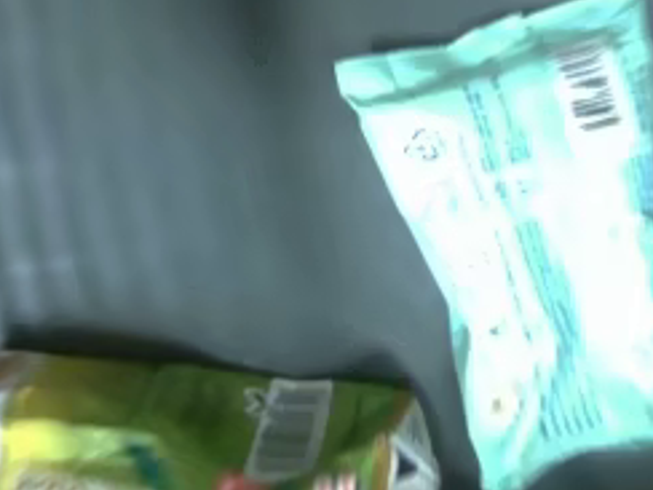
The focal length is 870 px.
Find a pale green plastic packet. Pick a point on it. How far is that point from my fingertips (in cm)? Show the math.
Where the fingertips would meet: pixel (410, 480), depth ≈ 9.5 cm
Pale green plastic packet: pixel (507, 113), depth ≈ 24.1 cm
Forward = object depth − fingertip depth = 24.1 − 9.5 = 14.6 cm
Right of the fingertips ≈ 2.5 cm
Down from the fingertips ≈ -5.0 cm
Straight-line distance = √(forward² + right² + down²) = √(14.6² + 2.5² + (-5.0)²) = 15.6 cm
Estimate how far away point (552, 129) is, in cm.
24.1
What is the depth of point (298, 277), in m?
0.26
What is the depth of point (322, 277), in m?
0.26
